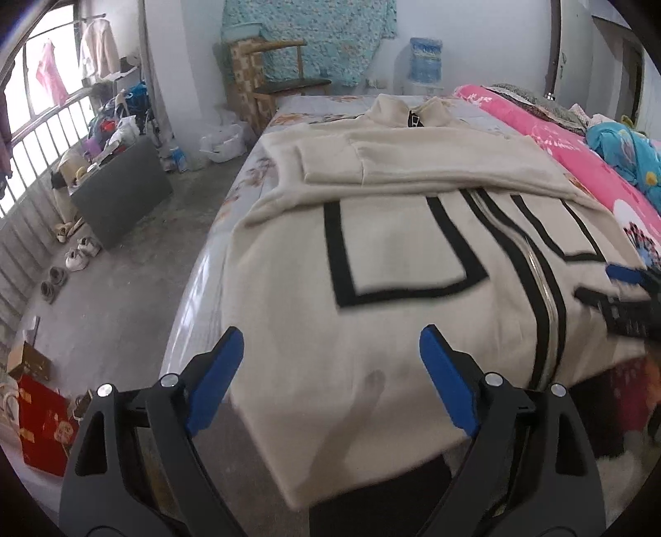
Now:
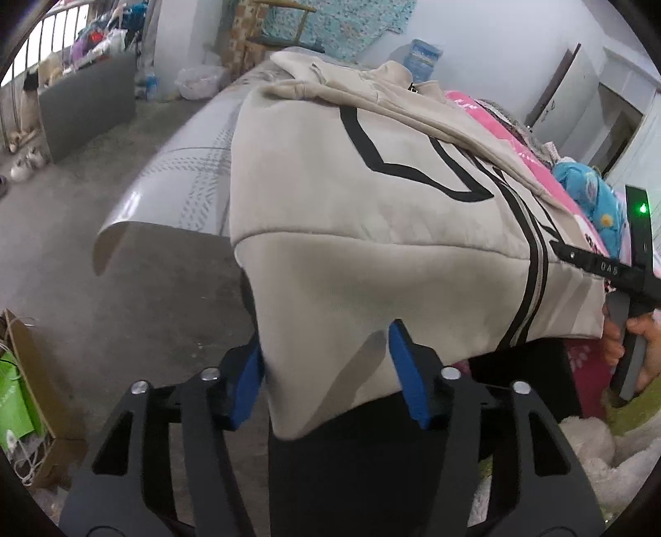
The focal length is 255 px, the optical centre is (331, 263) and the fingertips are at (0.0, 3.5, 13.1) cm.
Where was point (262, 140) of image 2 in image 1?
[237, 320]
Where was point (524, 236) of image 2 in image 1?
[528, 305]
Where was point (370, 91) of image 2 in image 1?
[355, 164]
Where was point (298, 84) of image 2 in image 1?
[275, 199]
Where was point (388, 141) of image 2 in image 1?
[369, 245]
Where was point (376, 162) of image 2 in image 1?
[346, 299]
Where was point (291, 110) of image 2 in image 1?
[269, 243]
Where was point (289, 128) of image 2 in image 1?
[264, 282]
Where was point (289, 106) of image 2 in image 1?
[268, 237]
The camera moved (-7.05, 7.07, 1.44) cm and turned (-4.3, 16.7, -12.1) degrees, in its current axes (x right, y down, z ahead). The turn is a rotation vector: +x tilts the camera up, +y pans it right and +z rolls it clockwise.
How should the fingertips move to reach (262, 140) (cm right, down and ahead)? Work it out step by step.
Match in image 1: (237, 320)
Lens distortion: too large to triangulate
Depth by eye ≈ 12.1 cm
Right of the camera ≈ -3.7 cm
Down from the camera ≈ -6.6 cm
Offset = (right, down, depth) - fingertips = (-3.7, -6.6, 12.1) - (0.0, 3.5, 13.1) = (-3.7, -10.1, -1.0) cm
Would the fingertips close on that exact spot? no
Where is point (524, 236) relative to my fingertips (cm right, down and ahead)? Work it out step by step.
Match in image 1: (528, 305)
Lens distortion: too large to triangulate
Depth by eye ≈ 16.8 cm
Right of the camera ≈ 16.1 cm
Down from the camera ≈ -2.3 cm
Offset = (right, down, depth) - fingertips = (16.1, -2.3, 16.8) - (0.0, 3.5, 13.1) = (16.1, -5.8, 3.7) cm
Would the fingertips close on that exact spot? no
